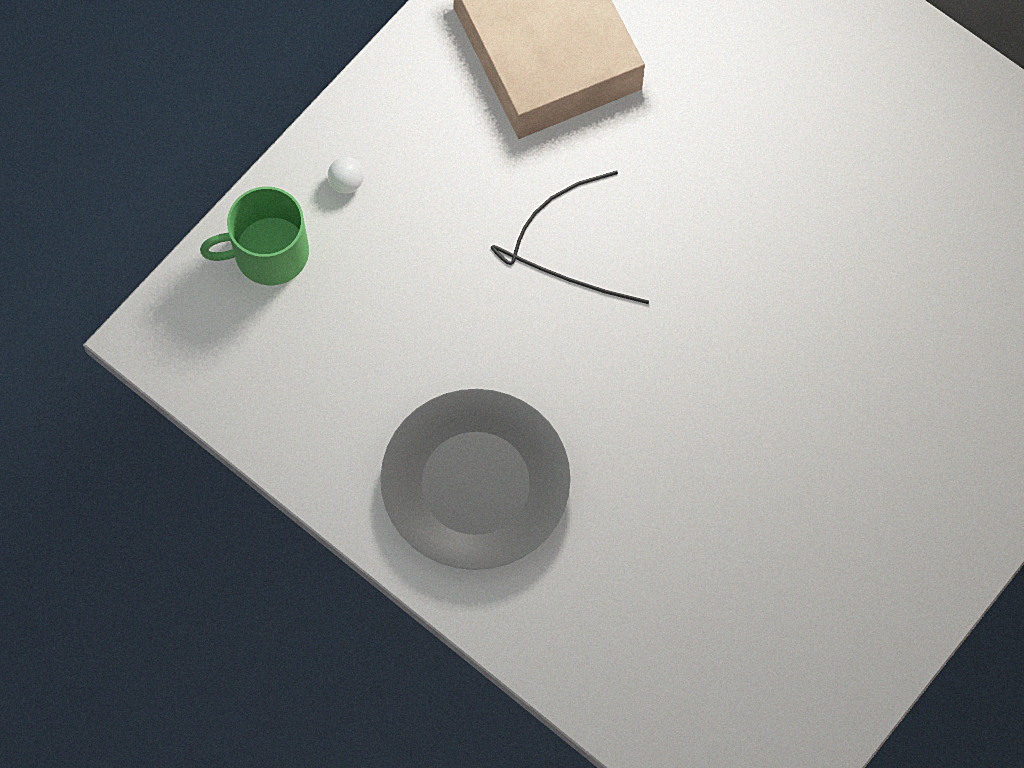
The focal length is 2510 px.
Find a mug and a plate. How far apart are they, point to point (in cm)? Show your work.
Mug: pixel (264, 236), depth ≈ 292.9 cm
Plate: pixel (475, 479), depth ≈ 282.9 cm
Difference across the image ≈ 37.4 cm
Depth difference = 292.9 - 282.9 = 10.0 cm
Total distance = √(difference across the image² + depth difference²) = √(37.4² + 10.0²) = 38.7 cm
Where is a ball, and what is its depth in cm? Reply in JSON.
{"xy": [345, 175], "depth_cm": 291.6}
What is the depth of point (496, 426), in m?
2.85
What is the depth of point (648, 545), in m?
2.81
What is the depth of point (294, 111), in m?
3.76
